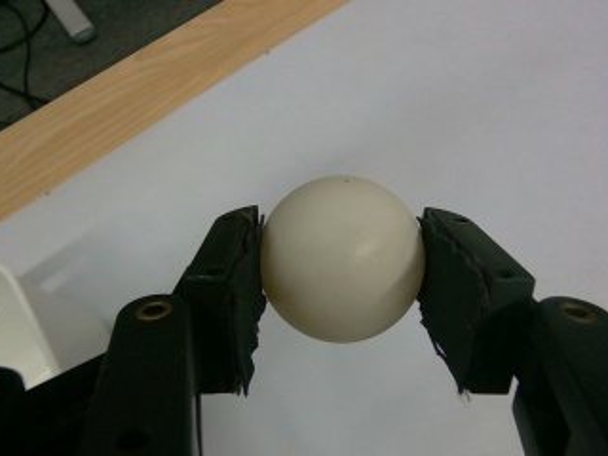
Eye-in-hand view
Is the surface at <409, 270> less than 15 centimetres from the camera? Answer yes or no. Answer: Yes.
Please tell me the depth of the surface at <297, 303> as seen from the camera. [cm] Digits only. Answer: 9
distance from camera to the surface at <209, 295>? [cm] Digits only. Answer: 7
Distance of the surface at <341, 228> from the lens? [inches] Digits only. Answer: 4
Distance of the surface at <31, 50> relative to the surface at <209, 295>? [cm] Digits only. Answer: 148
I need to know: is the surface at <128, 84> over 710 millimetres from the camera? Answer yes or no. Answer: No.
